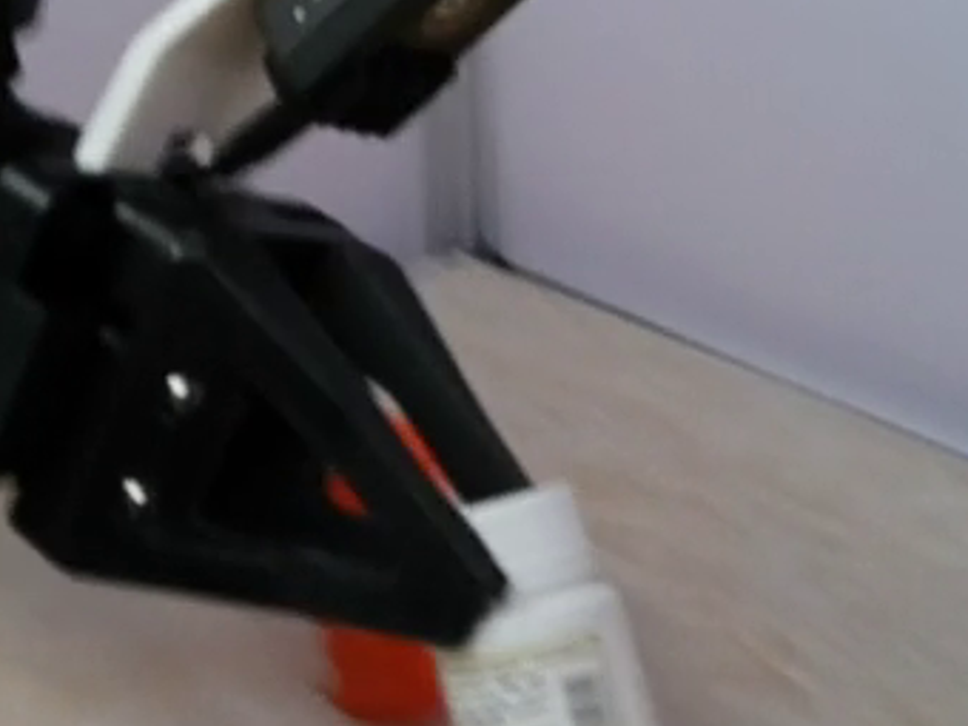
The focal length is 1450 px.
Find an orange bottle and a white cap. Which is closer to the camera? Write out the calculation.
Orange bottle: pixel (385, 676), depth ≈ 54.1 cm
White cap: pixel (530, 530), depth ≈ 24.3 cm
Compare the depths: 24.3 < 54.1
Closer to the camera: white cap
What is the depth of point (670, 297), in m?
0.911
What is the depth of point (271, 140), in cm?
27.3
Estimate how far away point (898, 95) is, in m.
0.720
